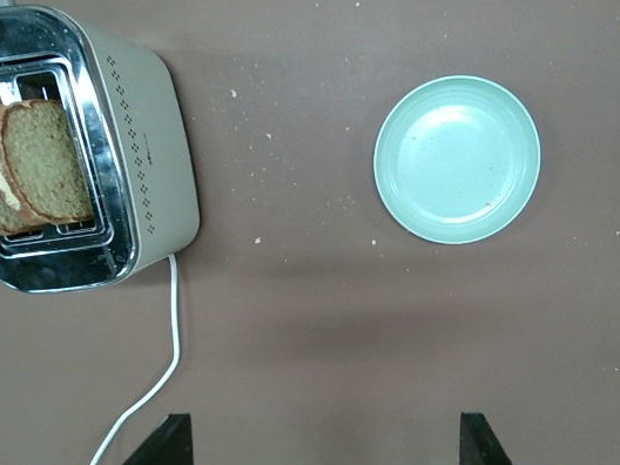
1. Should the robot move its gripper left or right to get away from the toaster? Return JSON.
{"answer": "right"}
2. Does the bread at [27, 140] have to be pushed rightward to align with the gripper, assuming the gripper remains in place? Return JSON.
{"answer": true}
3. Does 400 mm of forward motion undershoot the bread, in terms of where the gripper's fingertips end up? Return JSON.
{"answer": false}
